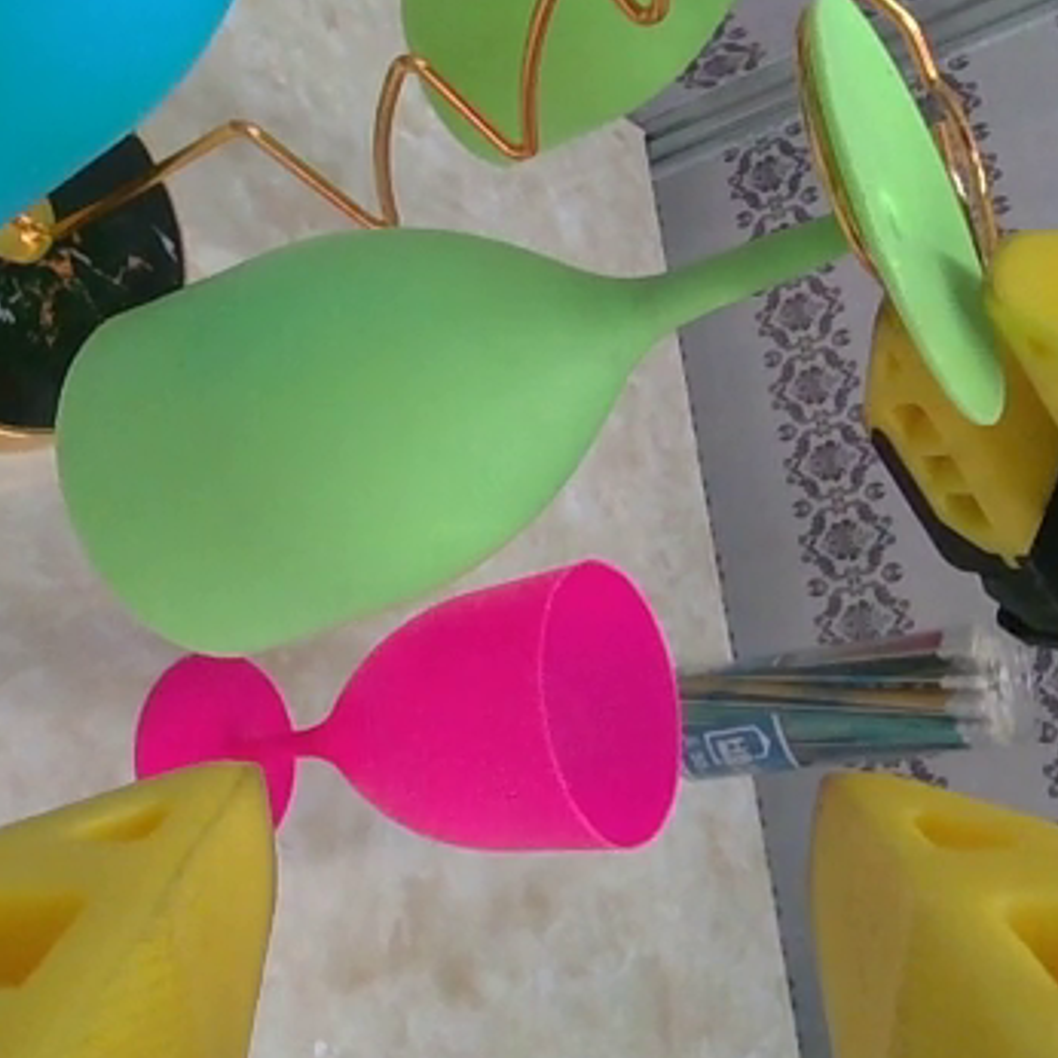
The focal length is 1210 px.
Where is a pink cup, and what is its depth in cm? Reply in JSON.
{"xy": [509, 720], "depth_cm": 32.5}
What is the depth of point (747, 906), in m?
0.743
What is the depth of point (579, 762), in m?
0.376
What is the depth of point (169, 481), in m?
0.227
